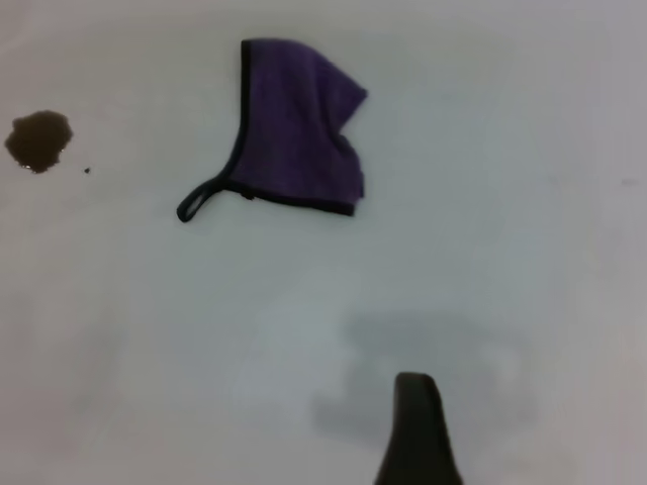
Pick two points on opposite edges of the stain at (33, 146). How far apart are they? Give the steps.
Real size: about 5.1 cm
Endpoints: (24, 166), (51, 111)
Size in pixels = sqrt((51 - 24)^2 + (166 - 111)^2) = 61 px
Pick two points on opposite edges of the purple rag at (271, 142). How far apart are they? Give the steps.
Real size: about 13.4 cm
Endpoints: (270, 200), (275, 39)
Size in pixels = sqrt((275 - 270)^2 + (200 - 39)^2) = 161 px
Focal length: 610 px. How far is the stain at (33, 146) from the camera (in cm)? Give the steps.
Distance = focal length * real size / size in pixels = 610 * 5.1 / 61 = 51.0 cm
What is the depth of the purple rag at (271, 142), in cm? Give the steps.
Distance = focal length * real size / size in pixels = 610 * 13.4 / 161 = 50.8 cm
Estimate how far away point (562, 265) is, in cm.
48.3
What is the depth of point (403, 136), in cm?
50.4
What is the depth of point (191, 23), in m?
0.525
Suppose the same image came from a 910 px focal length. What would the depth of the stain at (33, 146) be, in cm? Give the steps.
Distance = focal length * real size / size in pixels = 910 * 5.1 / 61 = 76.1 cm
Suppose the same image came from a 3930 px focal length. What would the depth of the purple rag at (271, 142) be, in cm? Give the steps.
Distance = focal length * real size / size in pixels = 3930 * 13.4 / 161 = 327.1 cm
